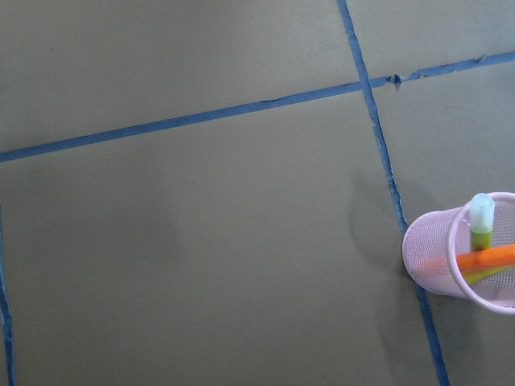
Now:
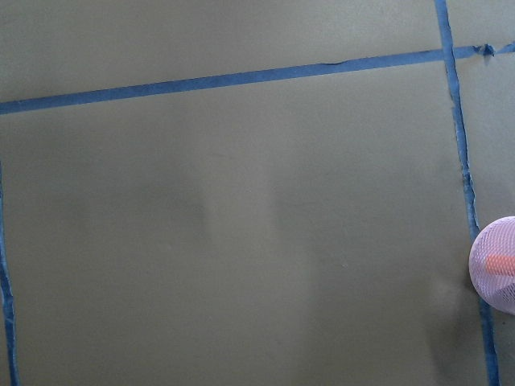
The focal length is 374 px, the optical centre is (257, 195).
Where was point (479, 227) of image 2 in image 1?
[408, 223]
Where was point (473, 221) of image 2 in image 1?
[402, 218]
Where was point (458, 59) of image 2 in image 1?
[373, 88]
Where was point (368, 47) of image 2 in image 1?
[299, 85]
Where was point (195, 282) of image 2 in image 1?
[169, 291]
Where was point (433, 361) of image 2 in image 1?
[381, 343]
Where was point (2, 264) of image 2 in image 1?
[2, 288]
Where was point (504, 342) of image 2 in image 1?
[441, 321]
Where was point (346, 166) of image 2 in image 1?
[290, 182]
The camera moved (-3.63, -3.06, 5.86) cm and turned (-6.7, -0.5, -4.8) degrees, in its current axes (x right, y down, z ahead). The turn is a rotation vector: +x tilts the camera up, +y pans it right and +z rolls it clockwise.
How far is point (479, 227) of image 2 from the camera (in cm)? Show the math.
Match in image 1: (408, 223)
Lens distortion: small
Corrected for the turn = (408, 223) rotated by (6.7, 0.5, 4.8) degrees = (410, 192)
Disparity in x = 410 - 479 = -69 px
Pixels from centre = 410 - 257 = 153 px
Depth = (focal length · move right - pixels from centre · move ahead) / disparity = (374 · (-3.63) - 153 · 5.86) / (-69) = (-1357.62 - 896.58) / (-69) = -2254.2 / (-69) = 32.7 cm
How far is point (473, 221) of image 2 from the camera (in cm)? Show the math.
Match in image 1: (402, 218)
Lens distortion: small
Corrected for the turn = (402, 218) rotated by (6.7, 0.5, 4.8) degrees = (405, 186)
Disparity in x = 405 - 473 = -68 px
Pixels from centre = 405 - 257 = 148 px
Depth = (focal length · move right - pixels from centre · move ahead) / disparity = (374 · (-3.63) - 148 · 5.86) / (-68) = (-1357.62 - 867.28) / (-68) = -2224.9 / (-68) = 32.7 cm
